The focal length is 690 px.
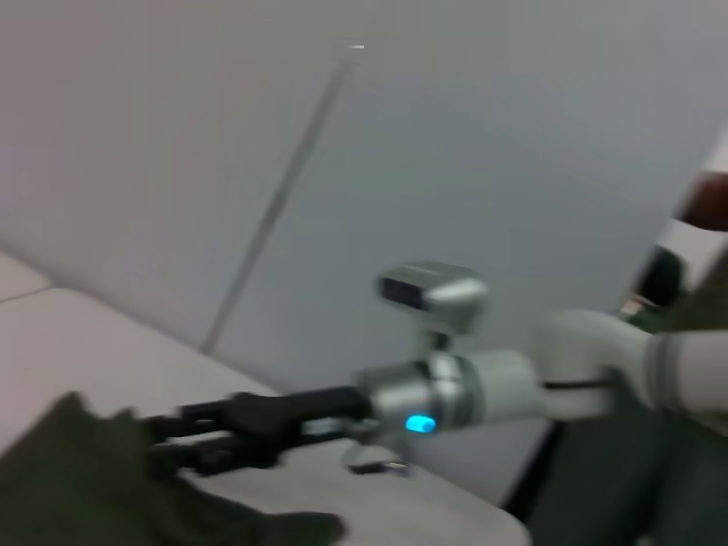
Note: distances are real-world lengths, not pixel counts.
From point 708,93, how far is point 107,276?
0.662 meters

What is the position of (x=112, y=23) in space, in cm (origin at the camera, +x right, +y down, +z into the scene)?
(-26.1, -27.1, 74.8)

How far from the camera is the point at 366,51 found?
719mm

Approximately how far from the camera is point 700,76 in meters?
0.686

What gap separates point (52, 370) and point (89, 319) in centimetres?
13.9

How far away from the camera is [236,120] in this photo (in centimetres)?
74.8

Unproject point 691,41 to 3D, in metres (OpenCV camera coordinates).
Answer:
(0.326, -0.230, 0.682)

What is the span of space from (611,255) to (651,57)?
0.199 metres

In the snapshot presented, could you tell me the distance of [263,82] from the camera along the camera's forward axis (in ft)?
2.420

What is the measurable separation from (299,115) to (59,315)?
0.322m

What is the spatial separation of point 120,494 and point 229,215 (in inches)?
14.97

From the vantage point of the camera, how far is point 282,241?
0.763m

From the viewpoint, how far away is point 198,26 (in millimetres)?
737

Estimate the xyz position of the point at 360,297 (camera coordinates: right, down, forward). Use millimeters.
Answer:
(4, 23, 763)

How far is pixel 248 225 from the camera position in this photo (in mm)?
765

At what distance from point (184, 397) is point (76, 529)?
254mm

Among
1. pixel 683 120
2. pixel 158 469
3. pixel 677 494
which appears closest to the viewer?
pixel 158 469

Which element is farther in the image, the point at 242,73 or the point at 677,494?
the point at 677,494

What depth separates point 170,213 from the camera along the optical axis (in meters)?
0.774

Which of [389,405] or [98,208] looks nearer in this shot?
[389,405]

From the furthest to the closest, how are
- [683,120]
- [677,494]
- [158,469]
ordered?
[677,494]
[683,120]
[158,469]

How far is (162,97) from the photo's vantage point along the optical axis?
0.754 meters

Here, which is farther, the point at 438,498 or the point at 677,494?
the point at 677,494
